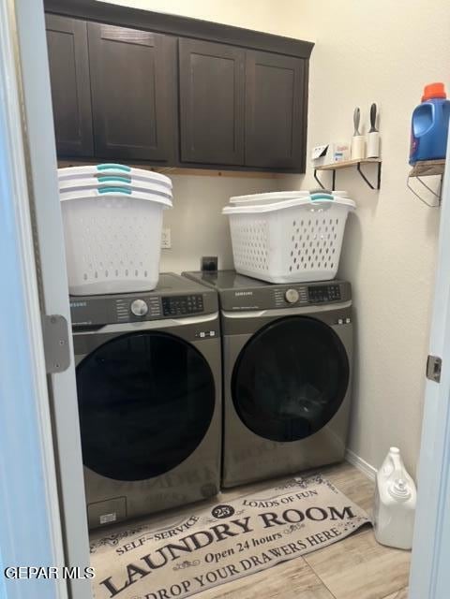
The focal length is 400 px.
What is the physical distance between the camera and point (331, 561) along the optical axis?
148 cm

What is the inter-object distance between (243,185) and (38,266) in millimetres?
1923

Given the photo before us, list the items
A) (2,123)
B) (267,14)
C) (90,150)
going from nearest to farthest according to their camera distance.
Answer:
(2,123)
(90,150)
(267,14)

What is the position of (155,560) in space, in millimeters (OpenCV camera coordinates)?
(-259, 969, 1486)

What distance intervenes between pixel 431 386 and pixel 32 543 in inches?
31.5

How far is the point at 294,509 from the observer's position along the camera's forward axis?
1739mm

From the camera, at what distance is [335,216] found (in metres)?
1.79

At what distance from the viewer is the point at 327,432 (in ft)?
6.37

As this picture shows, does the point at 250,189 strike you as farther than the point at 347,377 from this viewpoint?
Yes

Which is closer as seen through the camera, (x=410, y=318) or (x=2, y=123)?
(x=2, y=123)

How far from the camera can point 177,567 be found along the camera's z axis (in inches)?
57.2

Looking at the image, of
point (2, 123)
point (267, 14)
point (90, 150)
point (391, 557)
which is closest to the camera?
point (2, 123)

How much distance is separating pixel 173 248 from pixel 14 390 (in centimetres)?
181

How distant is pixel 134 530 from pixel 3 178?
62.9 inches

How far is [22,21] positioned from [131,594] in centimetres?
158

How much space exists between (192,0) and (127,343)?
1.82m

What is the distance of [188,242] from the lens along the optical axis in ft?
7.57

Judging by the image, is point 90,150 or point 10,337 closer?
point 10,337

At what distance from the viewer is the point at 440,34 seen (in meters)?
1.45

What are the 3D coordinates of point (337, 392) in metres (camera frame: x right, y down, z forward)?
(0.54, 0.45, 1.92)

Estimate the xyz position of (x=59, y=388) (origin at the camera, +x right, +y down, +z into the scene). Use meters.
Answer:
(-0.27, 0.14, 0.64)

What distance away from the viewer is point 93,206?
141cm

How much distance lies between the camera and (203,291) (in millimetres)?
1629
